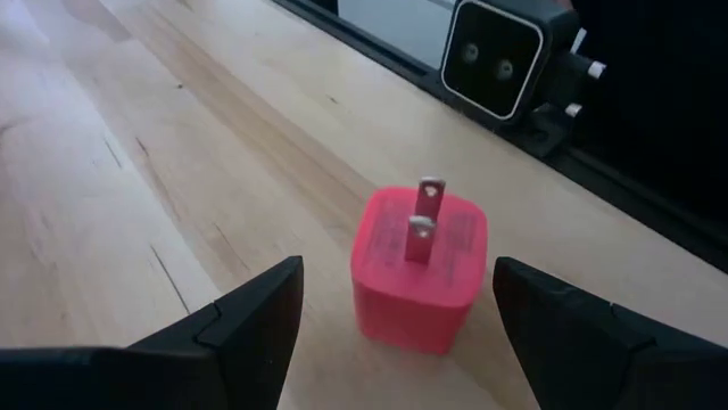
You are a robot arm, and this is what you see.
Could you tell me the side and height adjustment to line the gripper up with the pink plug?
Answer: Shift it 0.5 cm right and 0.5 cm up.
